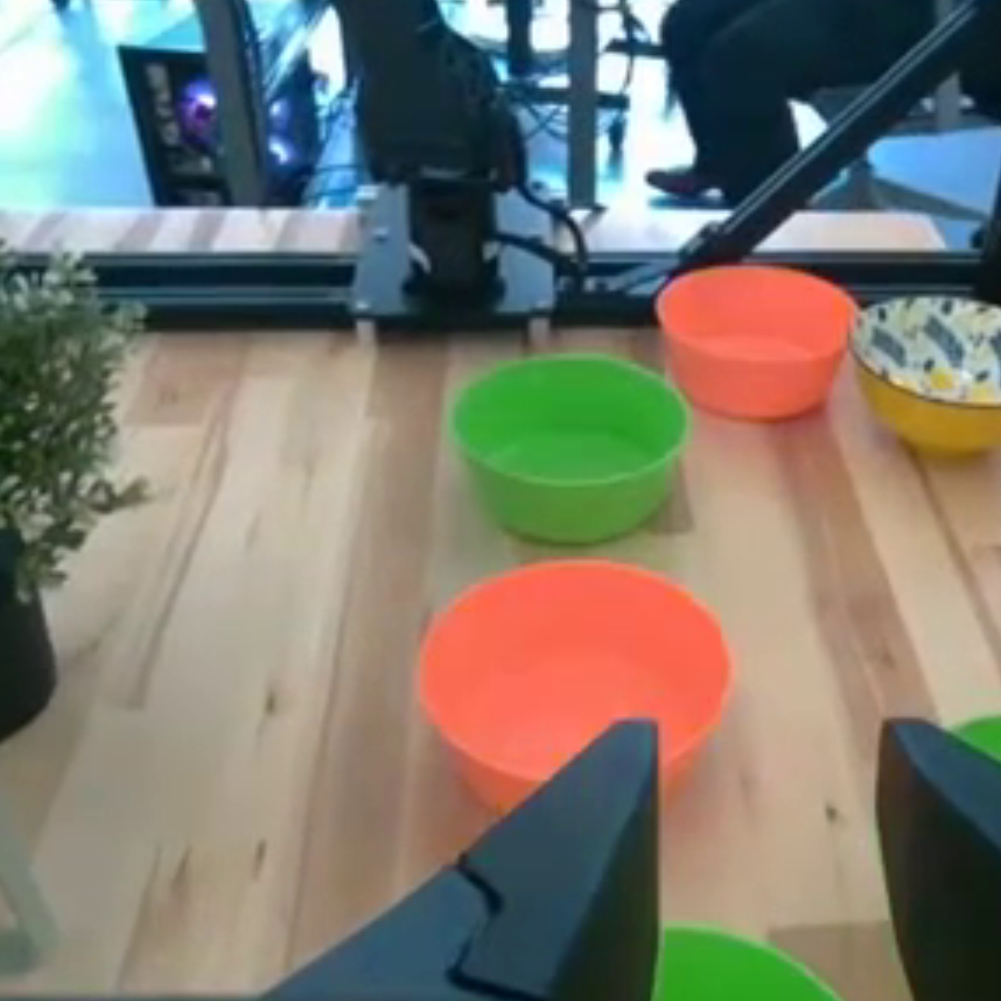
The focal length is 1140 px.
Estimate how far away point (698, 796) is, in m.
0.45
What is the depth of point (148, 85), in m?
2.35
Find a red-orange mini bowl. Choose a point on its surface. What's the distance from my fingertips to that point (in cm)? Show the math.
Where the fingertips would meet: pixel (778, 779), depth ≈ 11.0 cm
Red-orange mini bowl: pixel (754, 320), depth ≈ 71.0 cm
Ahead = object depth − fingertip depth = 71.0 − 11.0 = 60.0 cm
Right of the fingertips ≈ 4.1 cm
Down from the fingertips ≈ -18.2 cm
Straight-line distance = √(ahead² + right² + down²) = √(60.0² + 4.1² + (-18.2)²) = 62.8 cm
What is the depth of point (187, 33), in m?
2.37
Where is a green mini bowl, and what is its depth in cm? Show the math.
Pixel: (568, 418)
Edges: (460, 449), (680, 449)
Span in the image = 680 − 460 = 220 px
Actual span ≈ 11.4 cm
Distance = focal length × actual span / span in the image = 1140 × 11.4 / 220 = 59.1 cm
